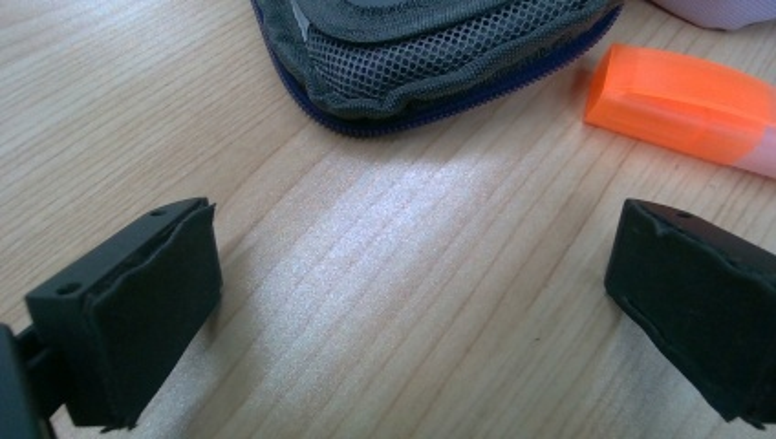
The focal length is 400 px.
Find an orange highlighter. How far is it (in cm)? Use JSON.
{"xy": [668, 97], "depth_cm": 10.2}
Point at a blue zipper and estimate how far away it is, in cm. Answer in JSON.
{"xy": [363, 127], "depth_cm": 10.9}
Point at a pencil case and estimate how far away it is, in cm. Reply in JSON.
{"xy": [388, 64], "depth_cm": 10.3}
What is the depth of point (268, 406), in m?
0.086
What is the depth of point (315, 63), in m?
0.110
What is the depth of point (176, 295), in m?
0.070
